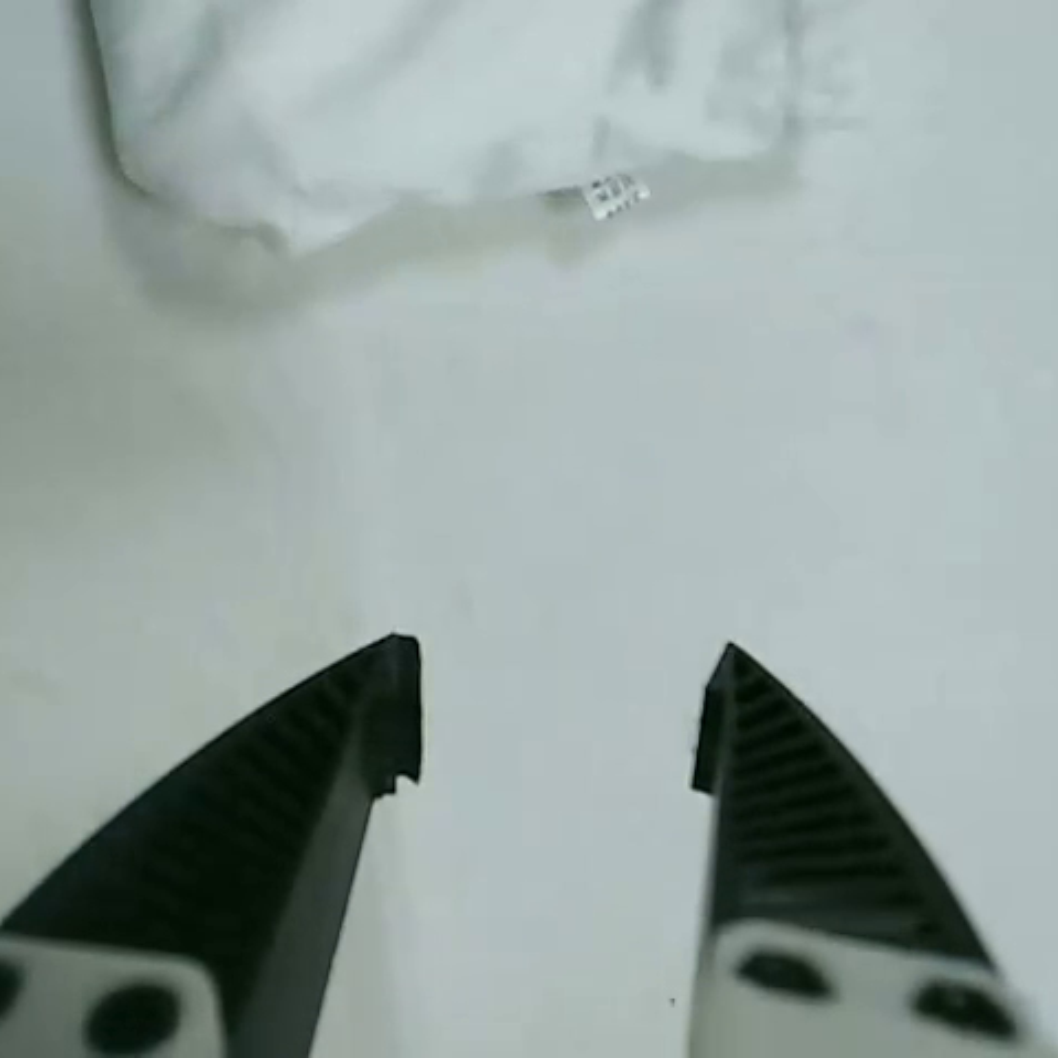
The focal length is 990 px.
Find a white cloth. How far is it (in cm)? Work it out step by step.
Pixel: (292, 115)
Endpoints: (113, 125), (783, 125)
Size in pixels = 783 - 113 = 670 px
Real size ≈ 13.3 cm
Distance from the camera = focal length · real size / size in pixels = 990 · 13.3 / 670 = 19.7 cm
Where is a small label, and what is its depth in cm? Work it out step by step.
Pixel: (620, 192)
Endpoints: (589, 205), (638, 180)
Size in pixels = √((638 - 589)² + (205 - 180)²) = 55 px
Real size ≈ 1.1 cm
Distance from the camera = focal length · real size / size in pixels = 990 · 1.1 / 55 = 19.8 cm
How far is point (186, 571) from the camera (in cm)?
23.1
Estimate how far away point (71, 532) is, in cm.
22.8
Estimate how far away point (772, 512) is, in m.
0.235
